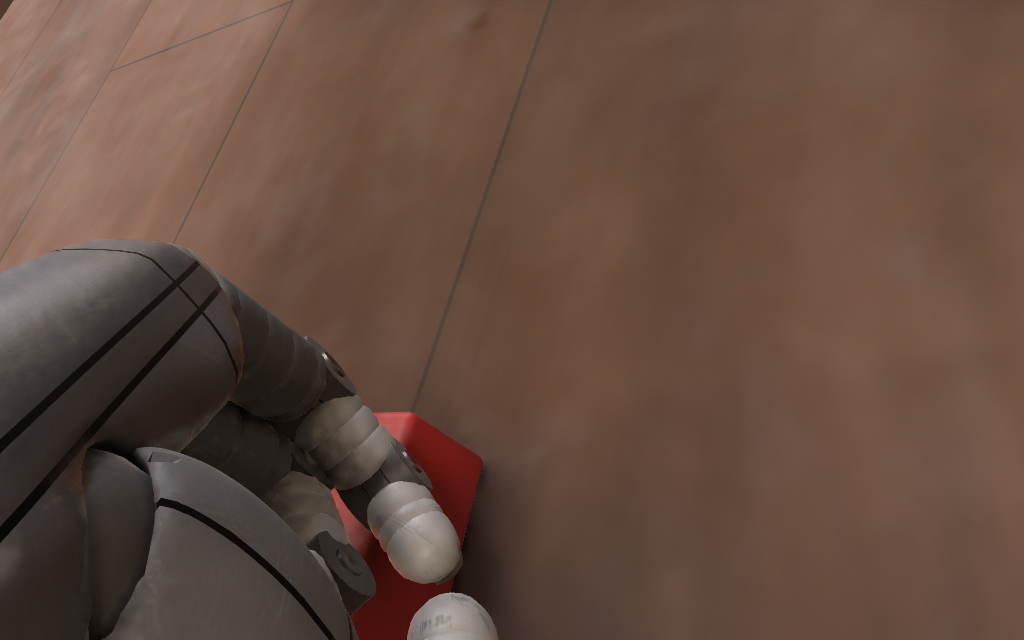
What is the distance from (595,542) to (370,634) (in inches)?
1.67

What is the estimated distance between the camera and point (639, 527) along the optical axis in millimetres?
157

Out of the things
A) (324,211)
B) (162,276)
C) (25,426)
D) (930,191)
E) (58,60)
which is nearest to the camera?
(25,426)

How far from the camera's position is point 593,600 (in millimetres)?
155

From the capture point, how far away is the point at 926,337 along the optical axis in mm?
145

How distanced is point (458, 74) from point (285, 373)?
15.3 centimetres

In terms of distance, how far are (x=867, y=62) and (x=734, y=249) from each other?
47mm

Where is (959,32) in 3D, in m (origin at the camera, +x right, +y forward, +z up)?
(0.086, 0.171, 0.055)

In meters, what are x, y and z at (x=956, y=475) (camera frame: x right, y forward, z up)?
(0.066, 0.132, -0.023)

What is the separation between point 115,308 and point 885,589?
110 mm

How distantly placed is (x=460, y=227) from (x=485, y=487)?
0.074m

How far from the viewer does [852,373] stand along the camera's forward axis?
0.149 m

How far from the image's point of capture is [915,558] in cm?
13.0

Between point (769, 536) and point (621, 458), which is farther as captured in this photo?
point (621, 458)

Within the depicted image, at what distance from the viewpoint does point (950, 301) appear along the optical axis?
14.6 centimetres

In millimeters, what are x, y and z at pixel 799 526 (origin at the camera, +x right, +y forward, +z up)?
(46, 142, -33)

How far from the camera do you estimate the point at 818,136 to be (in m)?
0.177

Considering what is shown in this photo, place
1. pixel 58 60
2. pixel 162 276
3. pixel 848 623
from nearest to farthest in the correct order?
pixel 162 276 → pixel 848 623 → pixel 58 60

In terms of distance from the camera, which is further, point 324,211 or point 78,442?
point 324,211

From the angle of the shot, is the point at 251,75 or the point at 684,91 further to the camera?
the point at 251,75

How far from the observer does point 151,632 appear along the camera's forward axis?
0.228ft

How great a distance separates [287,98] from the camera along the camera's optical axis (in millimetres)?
318

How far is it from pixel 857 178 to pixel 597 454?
2.81 inches
